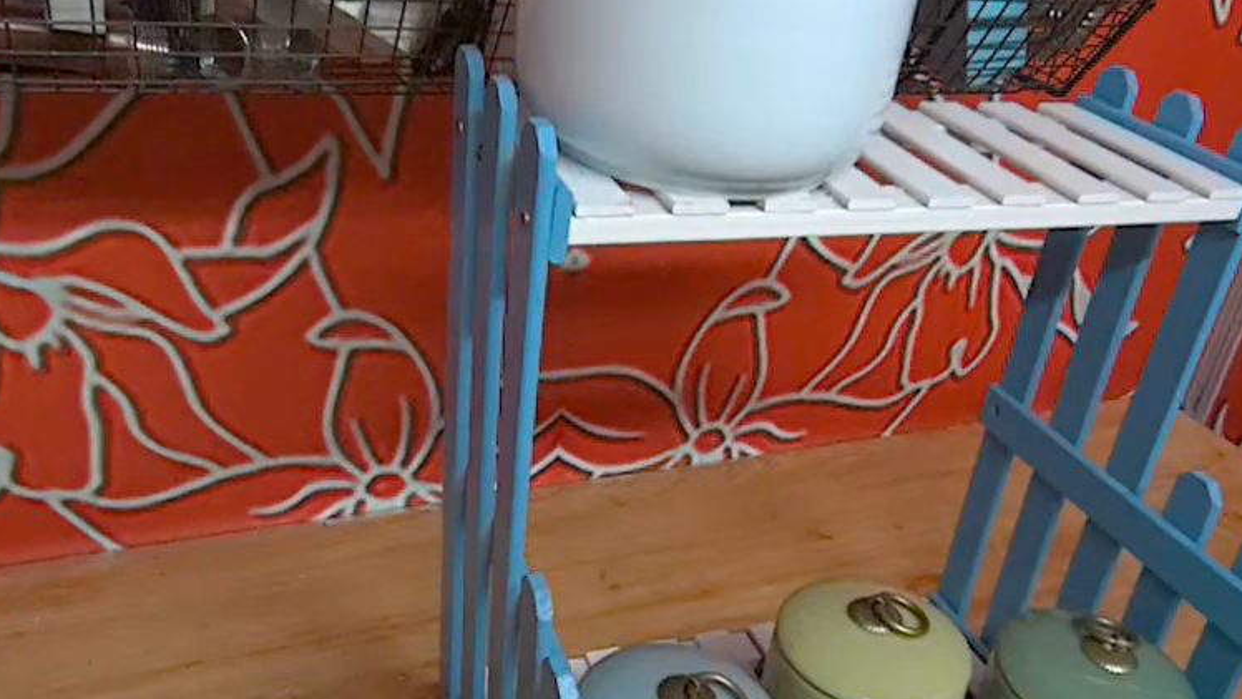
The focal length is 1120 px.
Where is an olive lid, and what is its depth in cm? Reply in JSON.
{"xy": [869, 641], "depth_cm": 44.5}
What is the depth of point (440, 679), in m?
0.524
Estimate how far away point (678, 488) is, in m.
0.723
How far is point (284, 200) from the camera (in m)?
0.583
